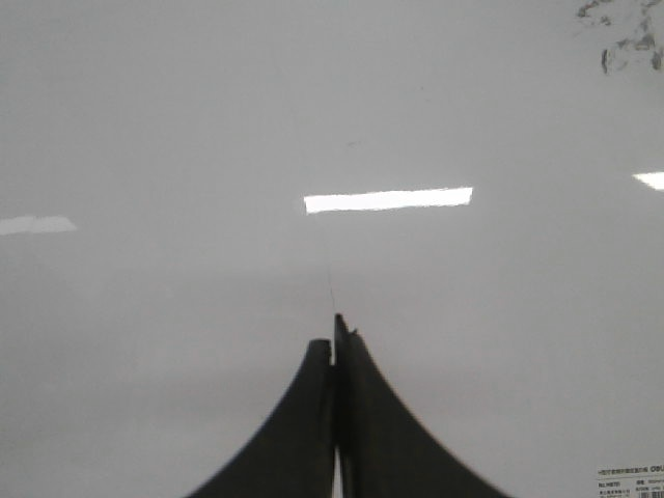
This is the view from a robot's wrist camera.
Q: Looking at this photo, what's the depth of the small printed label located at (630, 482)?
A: Its depth is about 30.3 centimeters.
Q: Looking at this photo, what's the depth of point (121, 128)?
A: It's roughly 32.4 centimeters from the lens.
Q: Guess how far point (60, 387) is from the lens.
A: About 32.3 centimeters.
